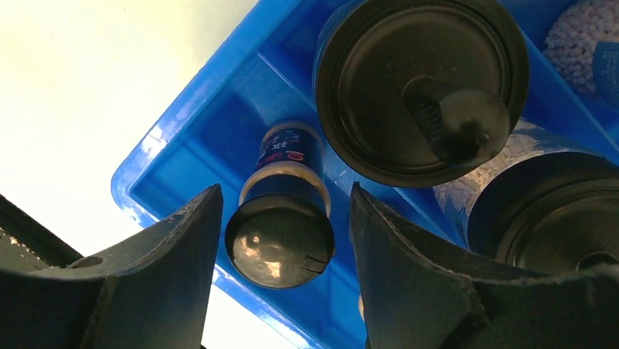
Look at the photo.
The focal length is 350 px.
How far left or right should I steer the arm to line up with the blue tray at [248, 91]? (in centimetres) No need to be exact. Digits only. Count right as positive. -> -2
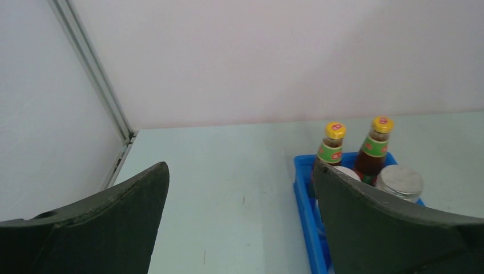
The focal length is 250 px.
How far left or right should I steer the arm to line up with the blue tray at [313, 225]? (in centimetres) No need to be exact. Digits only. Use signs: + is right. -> 12
